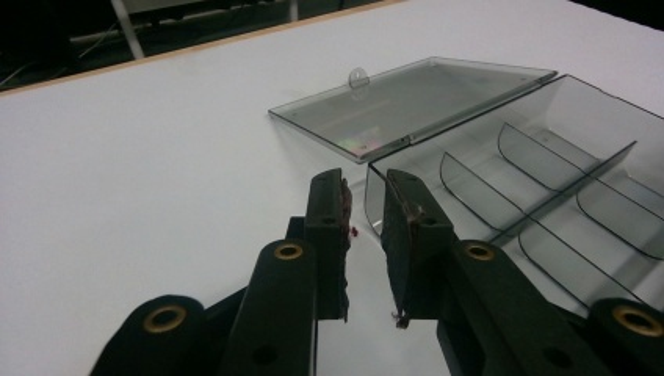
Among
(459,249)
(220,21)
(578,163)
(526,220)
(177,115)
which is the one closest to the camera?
(459,249)

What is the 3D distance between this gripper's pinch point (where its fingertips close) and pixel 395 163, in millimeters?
81

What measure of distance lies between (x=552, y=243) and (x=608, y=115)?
0.11 m

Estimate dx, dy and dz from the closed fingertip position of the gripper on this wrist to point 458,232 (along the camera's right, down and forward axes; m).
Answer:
(0.065, 0.019, 0.086)

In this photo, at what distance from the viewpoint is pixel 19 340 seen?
0.509ft

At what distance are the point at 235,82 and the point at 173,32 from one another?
1.80 m

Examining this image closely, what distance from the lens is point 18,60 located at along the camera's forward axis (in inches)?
55.04

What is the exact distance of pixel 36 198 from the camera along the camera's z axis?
0.699 ft

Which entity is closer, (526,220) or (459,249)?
(459,249)

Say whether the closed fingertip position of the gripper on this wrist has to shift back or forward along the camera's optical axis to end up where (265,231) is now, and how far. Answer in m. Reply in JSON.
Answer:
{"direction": "forward", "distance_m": 0.086}

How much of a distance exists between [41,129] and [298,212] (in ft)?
0.72

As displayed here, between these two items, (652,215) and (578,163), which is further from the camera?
(578,163)

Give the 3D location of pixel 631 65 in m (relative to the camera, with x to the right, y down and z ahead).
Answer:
(0.316, -0.130, 0.356)

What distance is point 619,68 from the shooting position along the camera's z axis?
35.0 cm

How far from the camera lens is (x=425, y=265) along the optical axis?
7.6 cm

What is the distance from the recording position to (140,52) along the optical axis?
1.51m

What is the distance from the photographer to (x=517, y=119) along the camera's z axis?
242 millimetres

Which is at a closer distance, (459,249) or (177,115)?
(459,249)

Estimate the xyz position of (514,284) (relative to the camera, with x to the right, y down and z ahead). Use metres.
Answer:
(0.033, 0.017, 0.061)

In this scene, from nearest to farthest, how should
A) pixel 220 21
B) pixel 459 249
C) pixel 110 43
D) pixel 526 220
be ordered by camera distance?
pixel 459 249 < pixel 526 220 < pixel 110 43 < pixel 220 21

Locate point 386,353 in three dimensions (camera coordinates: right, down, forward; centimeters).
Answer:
(2.5, 7.5, 15.5)

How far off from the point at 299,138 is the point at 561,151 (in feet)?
0.64

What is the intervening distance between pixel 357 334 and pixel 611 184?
0.20 metres

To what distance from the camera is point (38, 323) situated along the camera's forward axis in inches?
6.32

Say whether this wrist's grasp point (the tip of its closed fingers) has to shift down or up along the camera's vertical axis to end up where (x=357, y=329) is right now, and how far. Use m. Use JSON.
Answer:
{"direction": "down", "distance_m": 0.060}

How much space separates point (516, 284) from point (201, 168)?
215 millimetres

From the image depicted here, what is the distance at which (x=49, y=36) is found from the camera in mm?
1300
